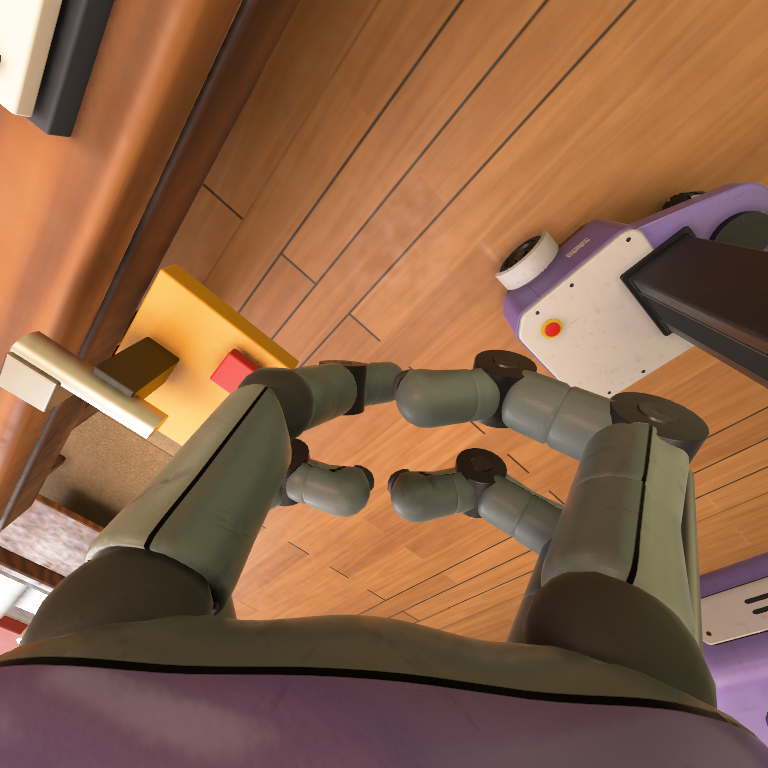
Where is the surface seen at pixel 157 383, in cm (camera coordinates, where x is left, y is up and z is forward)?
(18.3, 0.0, 28.0)

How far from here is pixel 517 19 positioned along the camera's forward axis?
2.375 feet

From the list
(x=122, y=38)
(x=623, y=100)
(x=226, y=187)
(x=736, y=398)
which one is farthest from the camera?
(x=736, y=398)

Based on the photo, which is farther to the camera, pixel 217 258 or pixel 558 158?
pixel 217 258

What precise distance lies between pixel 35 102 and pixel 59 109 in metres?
0.01

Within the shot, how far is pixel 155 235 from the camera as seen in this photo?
1.094 feet

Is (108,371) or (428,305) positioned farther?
(428,305)

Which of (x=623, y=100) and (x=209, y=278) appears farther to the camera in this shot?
(x=209, y=278)

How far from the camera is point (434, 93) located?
2.611 ft

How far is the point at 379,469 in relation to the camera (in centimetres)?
139.8

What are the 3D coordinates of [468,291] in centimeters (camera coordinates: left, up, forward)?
(-24.7, 27.0, 101.3)

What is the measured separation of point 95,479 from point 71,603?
2.03 m

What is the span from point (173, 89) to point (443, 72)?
79.5 cm

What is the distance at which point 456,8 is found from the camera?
0.72m

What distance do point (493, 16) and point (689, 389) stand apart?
114.6 centimetres

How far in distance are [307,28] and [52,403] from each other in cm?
95.0

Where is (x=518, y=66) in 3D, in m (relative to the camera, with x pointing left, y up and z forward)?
(-0.295, 0.696, 0.760)

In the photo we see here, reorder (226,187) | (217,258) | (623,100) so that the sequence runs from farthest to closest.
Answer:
1. (217,258)
2. (226,187)
3. (623,100)

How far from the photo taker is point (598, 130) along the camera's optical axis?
80.2 cm

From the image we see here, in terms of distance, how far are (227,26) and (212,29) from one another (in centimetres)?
1.5

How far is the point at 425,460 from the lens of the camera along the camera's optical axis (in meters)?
1.35

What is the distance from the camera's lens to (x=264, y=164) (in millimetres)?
898

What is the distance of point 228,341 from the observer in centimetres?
27.7
